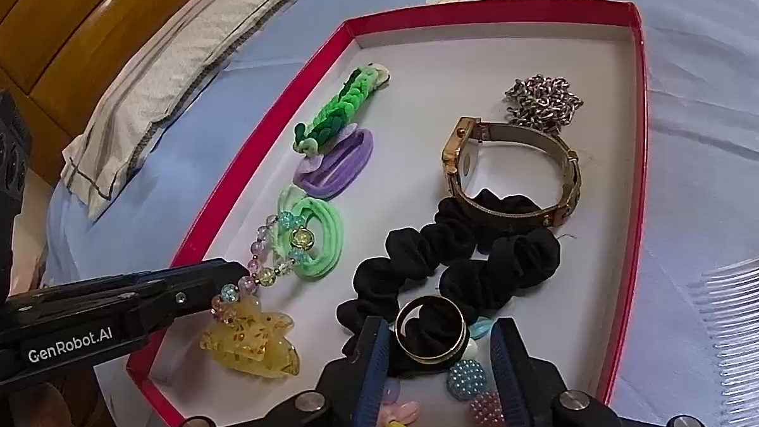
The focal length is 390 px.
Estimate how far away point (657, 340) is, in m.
0.114
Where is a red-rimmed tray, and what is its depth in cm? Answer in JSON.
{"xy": [451, 60], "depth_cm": 23.1}
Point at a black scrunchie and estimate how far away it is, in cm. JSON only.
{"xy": [521, 260], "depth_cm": 13.0}
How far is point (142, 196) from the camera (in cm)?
30.2
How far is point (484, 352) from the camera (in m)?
0.131
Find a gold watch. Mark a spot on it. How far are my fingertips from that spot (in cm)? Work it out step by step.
Where the fingertips would meet: at (437, 335), depth ≈ 12.9 cm
Gold watch: at (468, 128), depth ≈ 16.5 cm
Forward = object depth - fingertip depth = 16.5 - 12.9 = 3.6 cm
Right of the fingertips ≈ 1.4 cm
Down from the fingertips ≈ -8.0 cm
Straight-line distance = sqrt(forward^2 + right^2 + down^2) = sqrt(3.6^2 + 1.4^2 + (-8.0)^2) = 8.9 cm
